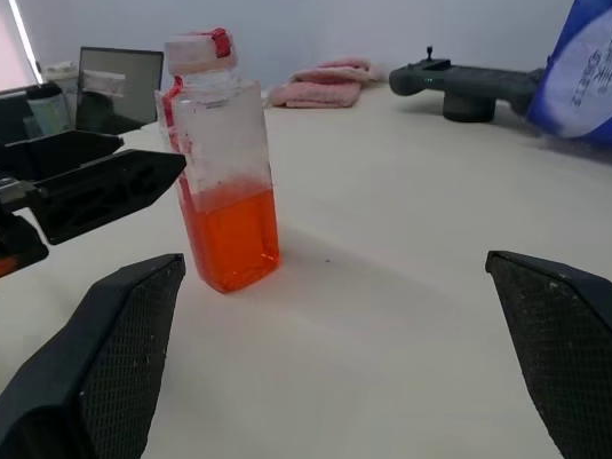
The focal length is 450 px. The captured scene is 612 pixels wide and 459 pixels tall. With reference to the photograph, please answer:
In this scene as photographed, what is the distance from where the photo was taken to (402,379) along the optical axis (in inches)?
8.73

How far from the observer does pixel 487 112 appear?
21.67 inches

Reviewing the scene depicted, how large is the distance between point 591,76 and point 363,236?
264 mm

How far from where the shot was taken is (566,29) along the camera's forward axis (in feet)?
1.390

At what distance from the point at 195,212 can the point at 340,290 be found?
0.336 feet

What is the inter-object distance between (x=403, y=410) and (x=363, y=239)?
15.1 centimetres

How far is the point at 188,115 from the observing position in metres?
0.232

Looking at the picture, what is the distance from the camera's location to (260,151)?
0.881ft

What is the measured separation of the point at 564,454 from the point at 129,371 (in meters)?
0.074

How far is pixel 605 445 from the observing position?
0.067 m

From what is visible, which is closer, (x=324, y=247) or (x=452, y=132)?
(x=324, y=247)

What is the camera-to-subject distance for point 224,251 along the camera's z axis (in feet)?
0.925

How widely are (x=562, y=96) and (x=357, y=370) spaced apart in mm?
350

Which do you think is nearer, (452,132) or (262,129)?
(262,129)

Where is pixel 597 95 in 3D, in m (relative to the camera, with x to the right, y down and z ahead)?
(0.259, -0.119, 0.404)

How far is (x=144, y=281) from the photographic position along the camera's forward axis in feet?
0.263

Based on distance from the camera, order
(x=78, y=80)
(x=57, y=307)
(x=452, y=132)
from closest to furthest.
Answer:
(x=57, y=307)
(x=452, y=132)
(x=78, y=80)

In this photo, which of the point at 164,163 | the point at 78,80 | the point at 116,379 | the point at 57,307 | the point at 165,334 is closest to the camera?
the point at 116,379

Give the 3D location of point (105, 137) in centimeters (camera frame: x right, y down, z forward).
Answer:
(-11.8, -5.4, 26.0)

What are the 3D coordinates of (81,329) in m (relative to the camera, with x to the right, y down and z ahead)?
(-0.034, 0.015, 0.067)

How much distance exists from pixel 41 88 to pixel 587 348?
1.239 m

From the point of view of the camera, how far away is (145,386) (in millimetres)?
76
